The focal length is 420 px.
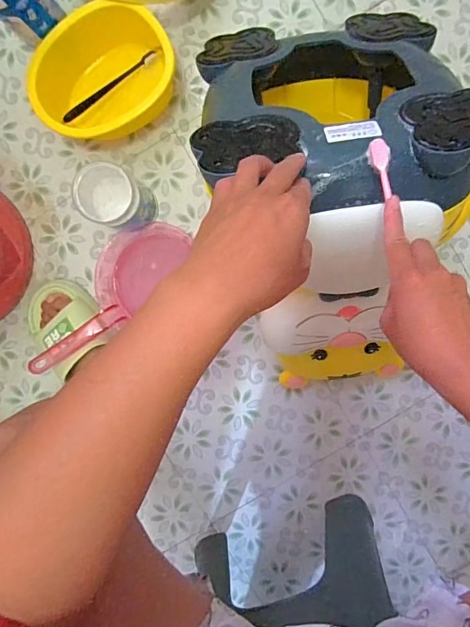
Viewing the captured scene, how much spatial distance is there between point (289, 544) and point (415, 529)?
226mm

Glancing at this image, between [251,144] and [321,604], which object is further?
[321,604]

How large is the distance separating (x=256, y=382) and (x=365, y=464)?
0.240m

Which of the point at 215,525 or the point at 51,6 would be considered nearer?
the point at 51,6

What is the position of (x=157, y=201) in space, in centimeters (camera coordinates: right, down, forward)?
(-12.4, -18.6, 71.2)

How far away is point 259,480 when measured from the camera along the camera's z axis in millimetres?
733

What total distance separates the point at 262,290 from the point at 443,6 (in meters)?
0.712

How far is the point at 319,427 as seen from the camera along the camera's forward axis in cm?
71.2

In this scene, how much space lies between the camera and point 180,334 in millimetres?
229

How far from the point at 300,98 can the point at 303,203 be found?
457mm

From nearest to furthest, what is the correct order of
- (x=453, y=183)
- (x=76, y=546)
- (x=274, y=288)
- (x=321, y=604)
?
1. (x=76, y=546)
2. (x=274, y=288)
3. (x=453, y=183)
4. (x=321, y=604)

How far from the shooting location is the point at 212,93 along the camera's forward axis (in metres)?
0.500

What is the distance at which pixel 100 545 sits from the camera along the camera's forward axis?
8.72 inches

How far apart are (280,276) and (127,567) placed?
27.8 centimetres

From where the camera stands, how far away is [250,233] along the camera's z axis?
25.8 centimetres

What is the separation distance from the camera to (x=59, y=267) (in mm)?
740

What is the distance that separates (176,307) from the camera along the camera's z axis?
233mm

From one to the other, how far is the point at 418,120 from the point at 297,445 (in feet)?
1.781

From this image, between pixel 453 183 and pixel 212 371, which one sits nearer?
pixel 453 183

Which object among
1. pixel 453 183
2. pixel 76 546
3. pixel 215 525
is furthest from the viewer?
pixel 215 525

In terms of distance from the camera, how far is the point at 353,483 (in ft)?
2.349

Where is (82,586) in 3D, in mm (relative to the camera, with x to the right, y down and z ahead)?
(-74, 136, 219)

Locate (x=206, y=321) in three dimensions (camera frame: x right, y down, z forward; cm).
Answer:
(-1.4, 0.5, 23.2)
